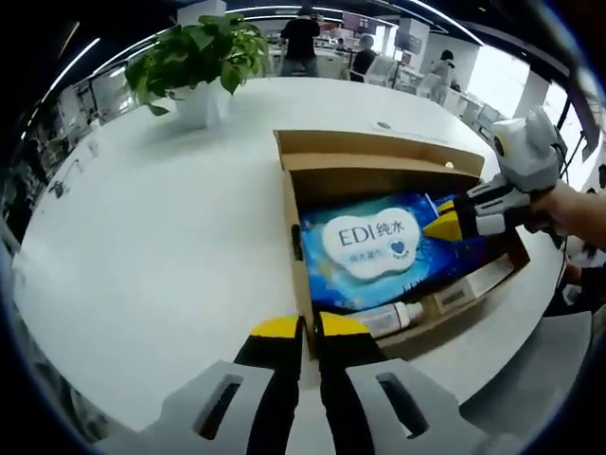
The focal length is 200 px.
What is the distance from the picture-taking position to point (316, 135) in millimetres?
304

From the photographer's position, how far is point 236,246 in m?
0.23

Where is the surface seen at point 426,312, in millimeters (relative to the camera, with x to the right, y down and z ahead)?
(133, 99, 187)

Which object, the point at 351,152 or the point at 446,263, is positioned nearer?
the point at 446,263

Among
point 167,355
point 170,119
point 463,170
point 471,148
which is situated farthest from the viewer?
point 471,148

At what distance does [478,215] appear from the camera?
5.66 inches

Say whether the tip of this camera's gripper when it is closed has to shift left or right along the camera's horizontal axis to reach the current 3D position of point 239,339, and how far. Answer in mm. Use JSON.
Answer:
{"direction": "left", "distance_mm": 67}

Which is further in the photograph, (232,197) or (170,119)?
(170,119)

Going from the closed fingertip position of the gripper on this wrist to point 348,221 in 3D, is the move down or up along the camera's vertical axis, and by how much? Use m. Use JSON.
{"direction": "up", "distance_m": 0.056}

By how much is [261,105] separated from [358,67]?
2401mm

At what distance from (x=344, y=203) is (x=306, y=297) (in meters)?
0.13

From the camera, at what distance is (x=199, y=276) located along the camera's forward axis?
0.20 metres

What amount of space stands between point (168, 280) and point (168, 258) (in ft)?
0.10

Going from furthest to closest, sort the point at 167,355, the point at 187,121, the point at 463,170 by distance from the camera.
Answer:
the point at 187,121 > the point at 463,170 > the point at 167,355

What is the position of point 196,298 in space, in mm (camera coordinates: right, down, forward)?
(-124, 78, 183)

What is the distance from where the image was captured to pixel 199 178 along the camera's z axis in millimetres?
294

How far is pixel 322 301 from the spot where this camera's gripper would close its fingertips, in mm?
44

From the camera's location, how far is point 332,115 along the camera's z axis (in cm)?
48.0

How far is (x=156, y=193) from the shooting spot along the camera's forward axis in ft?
0.88

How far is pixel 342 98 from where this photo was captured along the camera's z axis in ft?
1.96

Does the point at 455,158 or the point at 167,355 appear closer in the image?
the point at 167,355

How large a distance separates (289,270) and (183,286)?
127 mm

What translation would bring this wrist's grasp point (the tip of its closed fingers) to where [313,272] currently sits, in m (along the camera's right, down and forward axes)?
(0.006, -0.009, 0.053)

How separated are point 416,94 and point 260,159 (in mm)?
3165

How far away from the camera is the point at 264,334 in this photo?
0.08 meters

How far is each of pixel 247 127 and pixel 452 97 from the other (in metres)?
4.34

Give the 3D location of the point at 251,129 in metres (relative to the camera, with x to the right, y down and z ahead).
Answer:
(-0.133, -0.218, 0.402)
